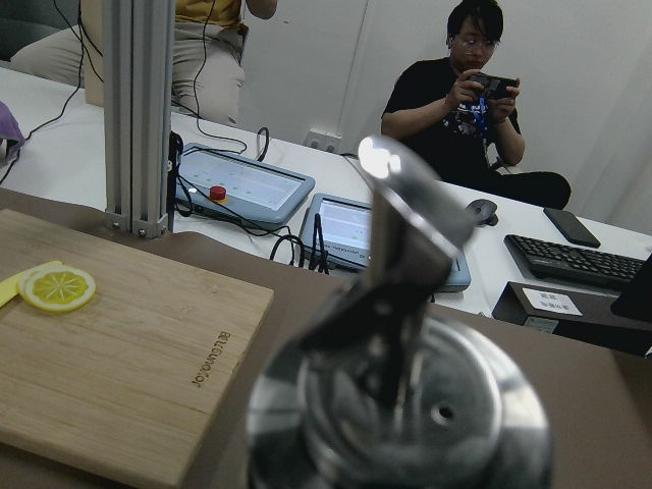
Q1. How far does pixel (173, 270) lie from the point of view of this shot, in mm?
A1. 515

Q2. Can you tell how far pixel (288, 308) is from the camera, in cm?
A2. 52.8

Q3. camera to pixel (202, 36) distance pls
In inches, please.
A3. 56.4

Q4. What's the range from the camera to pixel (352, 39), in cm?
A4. 221.2

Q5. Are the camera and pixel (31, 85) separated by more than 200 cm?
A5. no

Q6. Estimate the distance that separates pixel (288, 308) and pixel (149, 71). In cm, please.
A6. 28.6

